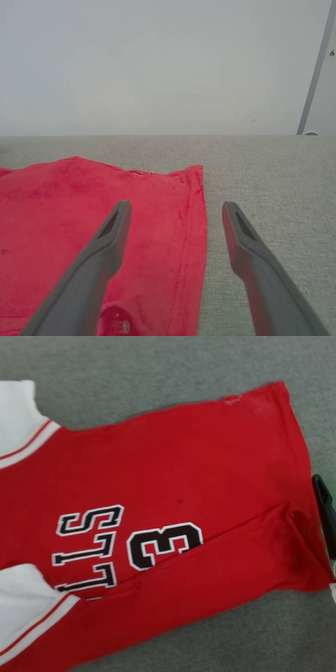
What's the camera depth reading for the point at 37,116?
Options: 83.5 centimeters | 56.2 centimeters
56.2 centimeters
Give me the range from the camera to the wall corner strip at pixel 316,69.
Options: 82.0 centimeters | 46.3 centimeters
46.3 centimeters
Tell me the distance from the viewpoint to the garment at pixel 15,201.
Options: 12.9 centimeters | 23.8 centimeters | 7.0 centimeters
23.8 centimeters
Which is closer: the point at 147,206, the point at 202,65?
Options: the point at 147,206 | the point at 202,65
the point at 147,206
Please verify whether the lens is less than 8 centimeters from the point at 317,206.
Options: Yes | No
No
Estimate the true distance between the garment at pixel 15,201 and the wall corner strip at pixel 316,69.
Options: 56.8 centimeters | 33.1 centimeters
56.8 centimeters
